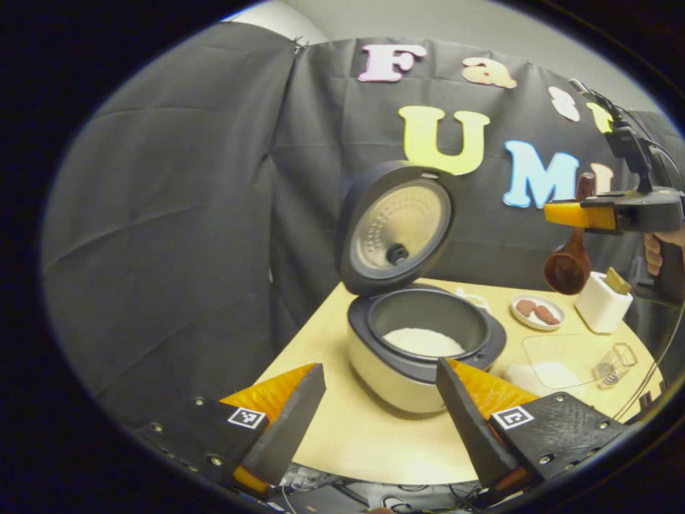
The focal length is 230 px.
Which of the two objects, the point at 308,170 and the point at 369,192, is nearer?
the point at 369,192

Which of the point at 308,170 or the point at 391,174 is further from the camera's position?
the point at 308,170

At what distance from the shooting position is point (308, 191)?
935 mm

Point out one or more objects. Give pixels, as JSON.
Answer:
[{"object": "white chopstick holder", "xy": [600, 303]}]

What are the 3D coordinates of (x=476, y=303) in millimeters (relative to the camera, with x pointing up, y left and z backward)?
(-183, -461, -681)

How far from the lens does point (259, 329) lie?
3.064ft

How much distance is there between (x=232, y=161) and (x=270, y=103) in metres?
0.38

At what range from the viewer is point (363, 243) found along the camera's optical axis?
1.244 ft

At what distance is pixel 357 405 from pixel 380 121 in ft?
3.39

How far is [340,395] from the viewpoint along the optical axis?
0.37m

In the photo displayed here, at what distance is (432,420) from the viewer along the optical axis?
28.9cm

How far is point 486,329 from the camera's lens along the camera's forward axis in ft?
1.03

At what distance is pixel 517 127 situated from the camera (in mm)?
581

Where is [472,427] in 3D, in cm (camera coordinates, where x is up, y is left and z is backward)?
(-8.1, -4.9, -5.7)

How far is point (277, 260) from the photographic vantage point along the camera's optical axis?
1.08 metres

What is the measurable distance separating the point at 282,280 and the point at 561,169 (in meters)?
1.46

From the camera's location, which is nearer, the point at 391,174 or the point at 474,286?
the point at 391,174

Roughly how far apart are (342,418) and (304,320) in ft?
2.92
